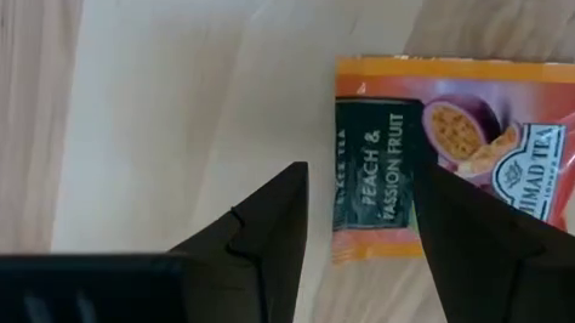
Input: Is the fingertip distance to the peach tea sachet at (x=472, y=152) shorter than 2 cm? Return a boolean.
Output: false
